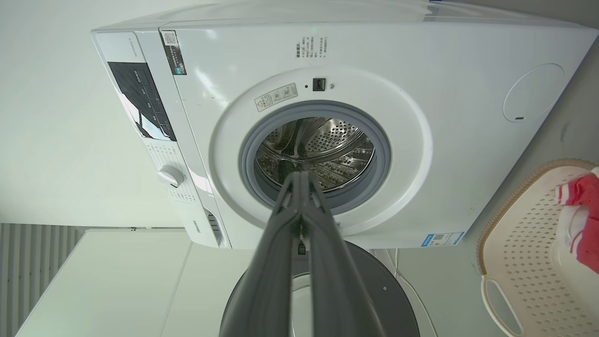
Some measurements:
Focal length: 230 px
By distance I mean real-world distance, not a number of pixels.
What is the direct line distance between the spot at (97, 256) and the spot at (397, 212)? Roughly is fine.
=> Taking depth into account, the spot at (97, 256) and the spot at (397, 212) are 64 in apart.
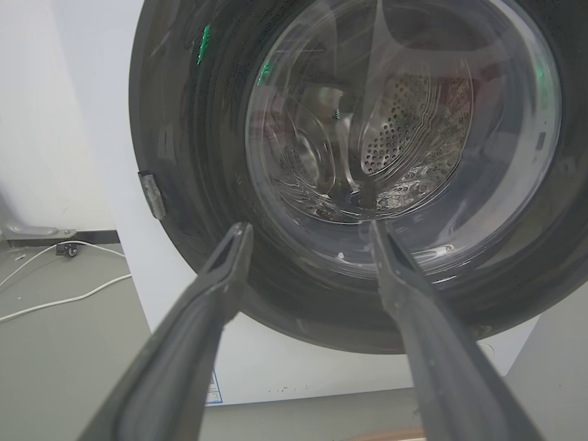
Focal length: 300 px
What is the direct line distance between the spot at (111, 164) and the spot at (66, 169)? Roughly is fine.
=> Taking depth into account, the spot at (111, 164) and the spot at (66, 169) are 30 in apart.
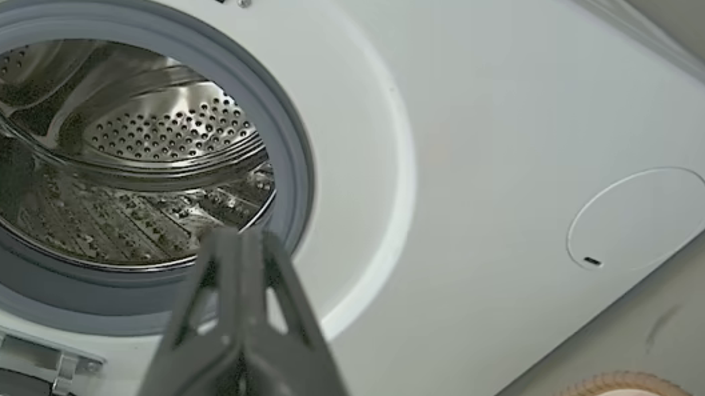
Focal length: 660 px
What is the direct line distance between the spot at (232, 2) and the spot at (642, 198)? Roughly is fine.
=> Taking depth into account, the spot at (232, 2) and the spot at (642, 198) are 14 in apart.
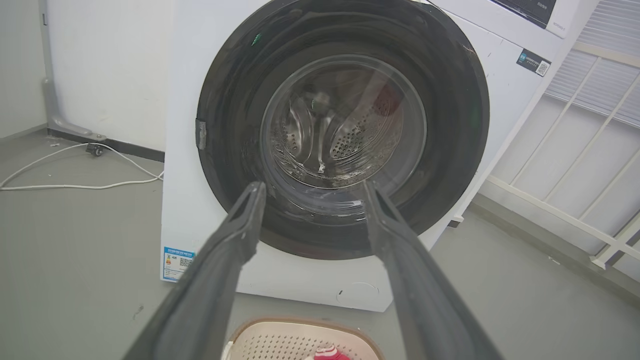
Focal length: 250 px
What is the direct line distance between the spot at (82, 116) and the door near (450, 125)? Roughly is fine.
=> Taking depth into account, the spot at (82, 116) and the door near (450, 125) are 51 in apart.
